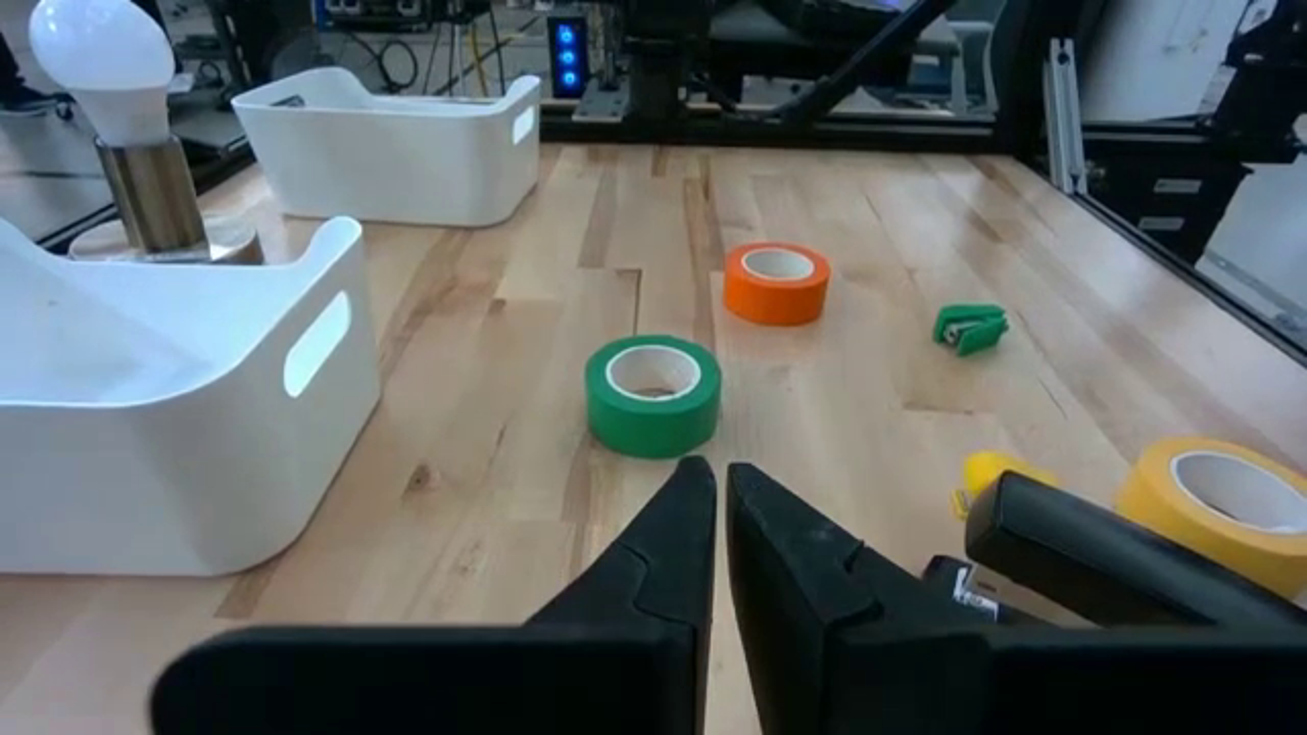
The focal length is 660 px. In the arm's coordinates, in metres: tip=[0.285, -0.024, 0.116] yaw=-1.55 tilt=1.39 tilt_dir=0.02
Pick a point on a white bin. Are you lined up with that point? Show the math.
White bin: pixel (166, 468)
Where the gripper would land if it went straight down: below the image
Gap right in the image ≈ -0.155 m
Gap up in the image ≈ 0.067 m
Image right, in the arm's axes = (cos(yaw), sin(yaw)) = (cos(-1.55), sin(-1.55)) = (0.021, -1.000)
Image up, in the arm's axes = (-sin(yaw), cos(yaw)) = (1.000, 0.021)
Move = gap right * image right + gap up * image up = -0.155 * (0.021, -1.000) + 0.067 * (1.000, 0.021) = (0.064, 0.156) m
Target = tip + move = (0.285, -0.024) + (0.064, 0.156) = (0.349, 0.132) m
Distance to move = sqrt(0.064^2 + 0.156^2) = 0.169 m
Lined up (within 0.02 m)? 0.169 >= 0.02, so no
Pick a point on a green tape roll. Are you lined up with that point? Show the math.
Green tape roll: pixel (650, 374)
Where the gripper would land if it went straight down: below the image
Gap right in the image ≈ -0.012 m
Gap up in the image ≈ 0.188 m
Image right, in the arm's axes = (cos(yaw), sin(yaw)) = (cos(-1.55), sin(-1.55)) = (0.021, -1.000)
Image up, in the arm's axes = (-sin(yaw), cos(yaw)) = (1.000, 0.021)
Move = gap right * image right + gap up * image up = -0.012 * (0.021, -1.000) + 0.188 * (1.000, 0.021) = (0.188, 0.016) m
Target = tip + move = (0.285, -0.024) + (0.188, 0.016) = (0.473, -0.008) m
Distance to move = sqrt(0.188^2 + 0.016^2) = 0.189 m
Lined up (within 0.02 m)? 0.189 >= 0.02, so no
